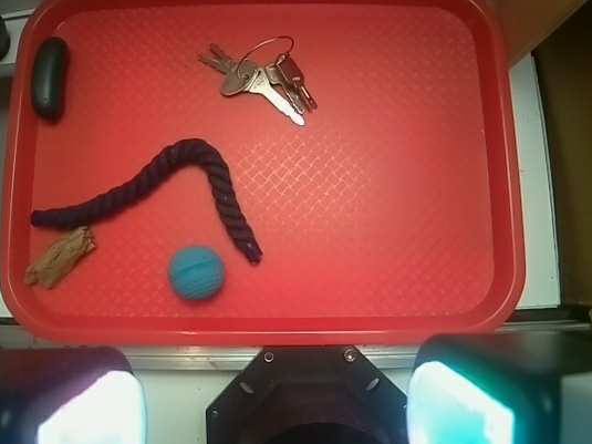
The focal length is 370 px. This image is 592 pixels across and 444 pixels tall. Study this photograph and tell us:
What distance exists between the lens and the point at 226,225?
11.06 inches

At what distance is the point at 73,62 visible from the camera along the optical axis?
298 mm

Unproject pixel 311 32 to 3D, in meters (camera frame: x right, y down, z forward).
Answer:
(0.014, -0.160, 0.311)

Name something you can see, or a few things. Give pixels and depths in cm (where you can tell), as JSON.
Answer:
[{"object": "navy braided rope", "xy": [191, 150]}, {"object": "red plastic tray", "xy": [492, 184], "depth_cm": 30.2}]

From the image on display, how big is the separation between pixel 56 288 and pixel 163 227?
0.099m

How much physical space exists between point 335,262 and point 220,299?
94 millimetres

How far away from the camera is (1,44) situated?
0.289m

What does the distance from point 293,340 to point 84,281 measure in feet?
0.560

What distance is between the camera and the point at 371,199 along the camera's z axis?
0.296 metres

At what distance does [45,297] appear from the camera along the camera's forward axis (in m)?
0.268

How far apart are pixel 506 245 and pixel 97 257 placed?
321 mm

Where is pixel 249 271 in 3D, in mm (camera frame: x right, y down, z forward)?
(-36, 39, 282)

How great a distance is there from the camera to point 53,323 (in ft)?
0.843

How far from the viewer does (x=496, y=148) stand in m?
0.301

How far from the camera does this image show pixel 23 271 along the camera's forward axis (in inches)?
10.40
